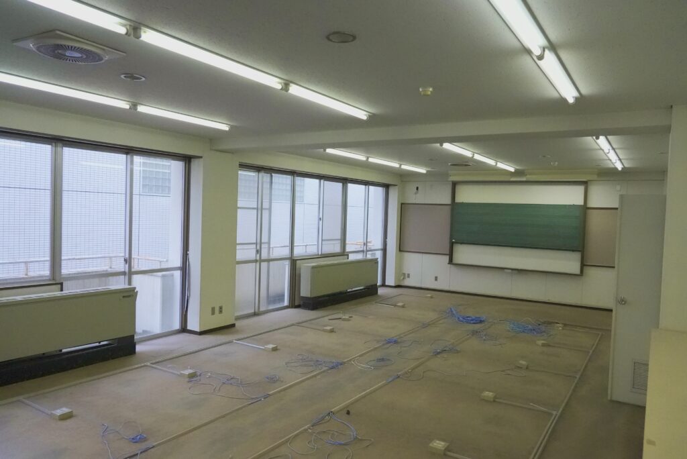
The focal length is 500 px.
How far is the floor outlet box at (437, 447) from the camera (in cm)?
371.2
